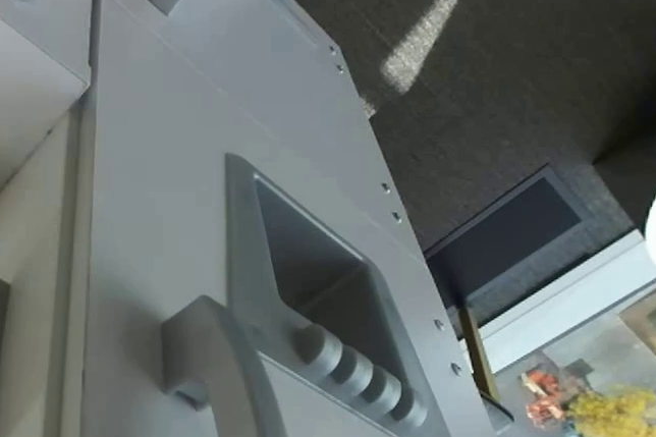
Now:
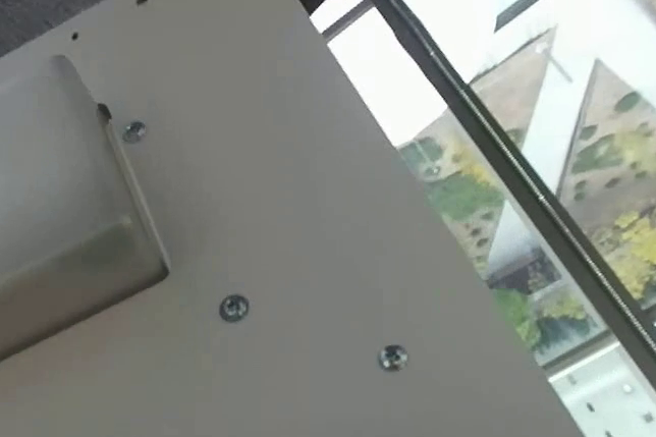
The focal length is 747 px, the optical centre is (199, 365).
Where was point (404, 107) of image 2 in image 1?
out of view
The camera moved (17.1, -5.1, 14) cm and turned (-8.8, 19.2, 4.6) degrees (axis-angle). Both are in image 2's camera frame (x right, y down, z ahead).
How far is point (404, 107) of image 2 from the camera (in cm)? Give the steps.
Match in image 1: out of view, so can't triangulate
Estimated depth ≈ 155.6 cm
